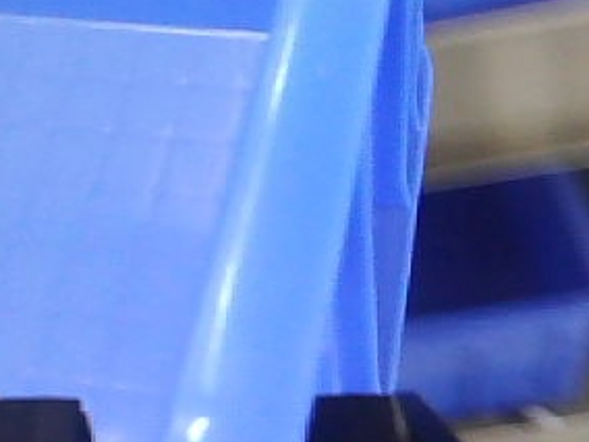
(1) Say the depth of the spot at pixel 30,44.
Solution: 33.1 centimeters
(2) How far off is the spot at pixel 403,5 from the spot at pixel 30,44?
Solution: 16.9 centimeters
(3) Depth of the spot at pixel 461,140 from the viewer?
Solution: 51.8 centimeters
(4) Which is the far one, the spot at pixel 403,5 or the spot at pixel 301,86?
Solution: The spot at pixel 403,5
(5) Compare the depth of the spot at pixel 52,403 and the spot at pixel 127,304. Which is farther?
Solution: The spot at pixel 127,304
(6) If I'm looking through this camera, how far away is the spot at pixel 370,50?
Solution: 13.9 centimeters
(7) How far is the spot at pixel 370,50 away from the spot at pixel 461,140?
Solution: 38.6 centimeters
